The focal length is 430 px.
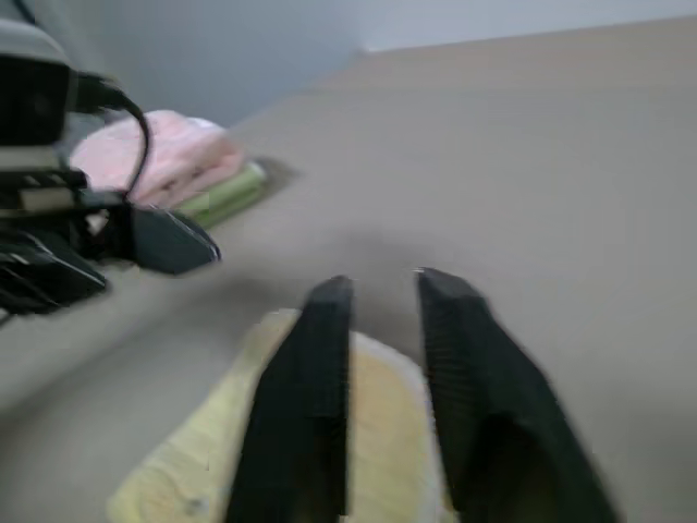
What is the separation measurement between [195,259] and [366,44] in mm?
808

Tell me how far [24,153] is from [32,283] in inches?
3.11

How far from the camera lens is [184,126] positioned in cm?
48.0

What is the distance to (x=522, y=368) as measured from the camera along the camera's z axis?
0.07 metres

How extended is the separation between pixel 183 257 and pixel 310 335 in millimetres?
137

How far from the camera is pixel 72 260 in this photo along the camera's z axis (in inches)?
5.64

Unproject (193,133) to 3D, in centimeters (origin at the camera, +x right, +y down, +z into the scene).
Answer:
(-15.5, -13.1, 44.2)

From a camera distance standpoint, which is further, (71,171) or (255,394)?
(71,171)

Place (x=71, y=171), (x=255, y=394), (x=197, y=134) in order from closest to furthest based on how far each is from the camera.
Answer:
1. (x=255, y=394)
2. (x=71, y=171)
3. (x=197, y=134)

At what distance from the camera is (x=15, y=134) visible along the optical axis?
17.8 centimetres

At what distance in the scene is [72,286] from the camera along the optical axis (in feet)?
0.46

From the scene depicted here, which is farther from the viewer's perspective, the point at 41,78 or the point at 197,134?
the point at 197,134

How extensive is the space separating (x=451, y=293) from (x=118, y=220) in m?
0.18

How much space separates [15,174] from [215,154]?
0.28 metres

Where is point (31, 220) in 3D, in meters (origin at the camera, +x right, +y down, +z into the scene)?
(-0.131, -0.017, 0.178)

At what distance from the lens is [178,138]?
0.45 metres

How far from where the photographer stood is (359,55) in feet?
2.90

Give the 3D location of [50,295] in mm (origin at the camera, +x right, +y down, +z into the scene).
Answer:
(-98, 12, 142)

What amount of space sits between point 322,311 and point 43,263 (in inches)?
4.39

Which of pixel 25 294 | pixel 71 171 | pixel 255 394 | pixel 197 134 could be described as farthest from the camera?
pixel 197 134

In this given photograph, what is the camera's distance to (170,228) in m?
0.19

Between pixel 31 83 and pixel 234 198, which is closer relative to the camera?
pixel 31 83

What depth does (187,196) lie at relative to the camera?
0.44 meters
